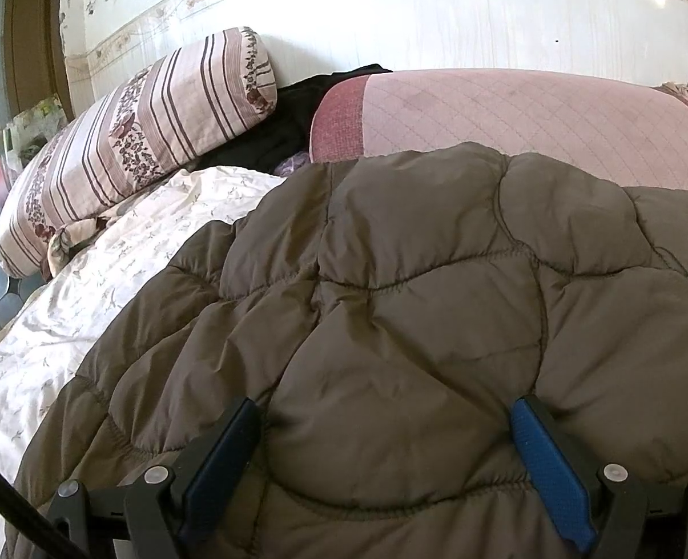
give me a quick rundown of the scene A puffy brown quilted item fills most of the view, with two blue-padded gripper fingers in front of it. Behind it are a striped pillow with floral bands, a pink quilted cushion and some black fabric, plus white patterned bedding on the left. A pale wall runs along the back.
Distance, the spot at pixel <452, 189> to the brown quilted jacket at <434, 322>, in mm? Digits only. 66
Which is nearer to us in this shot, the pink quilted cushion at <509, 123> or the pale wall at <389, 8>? pink quilted cushion
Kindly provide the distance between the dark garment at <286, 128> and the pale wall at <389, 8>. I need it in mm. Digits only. 388
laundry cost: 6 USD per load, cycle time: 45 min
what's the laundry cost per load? It's 6 USD per load.
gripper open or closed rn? Open.
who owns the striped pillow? Can't tell who owns it from a photo.
